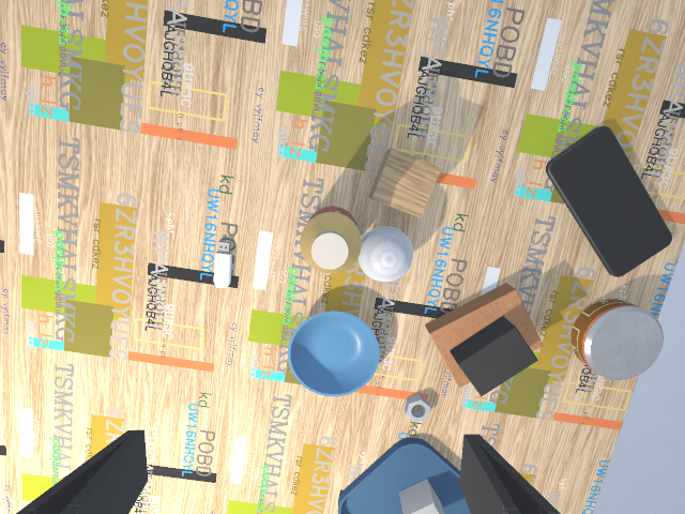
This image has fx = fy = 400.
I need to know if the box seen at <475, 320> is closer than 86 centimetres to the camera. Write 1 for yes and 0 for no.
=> 1
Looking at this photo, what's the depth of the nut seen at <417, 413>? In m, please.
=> 0.474
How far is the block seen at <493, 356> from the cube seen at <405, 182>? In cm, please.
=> 19.4
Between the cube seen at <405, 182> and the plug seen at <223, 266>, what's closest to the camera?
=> cube
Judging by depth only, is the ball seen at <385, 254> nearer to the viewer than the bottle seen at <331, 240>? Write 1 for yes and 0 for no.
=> 0
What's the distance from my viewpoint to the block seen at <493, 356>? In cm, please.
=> 39.9
